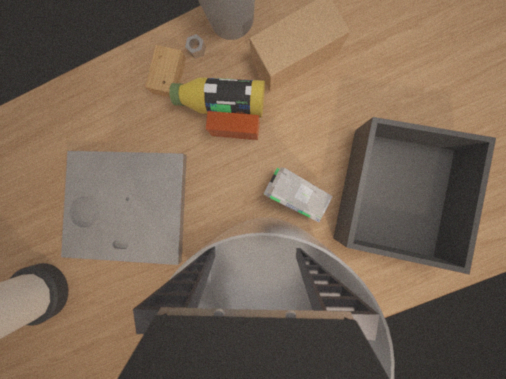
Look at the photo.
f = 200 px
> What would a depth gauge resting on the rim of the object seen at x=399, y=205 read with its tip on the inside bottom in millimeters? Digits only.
45
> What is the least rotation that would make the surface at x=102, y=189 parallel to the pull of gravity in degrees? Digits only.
90
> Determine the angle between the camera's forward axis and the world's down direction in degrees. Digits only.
4
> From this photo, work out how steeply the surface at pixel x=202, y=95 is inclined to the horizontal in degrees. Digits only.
24
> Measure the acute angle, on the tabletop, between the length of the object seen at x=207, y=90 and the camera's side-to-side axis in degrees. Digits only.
5
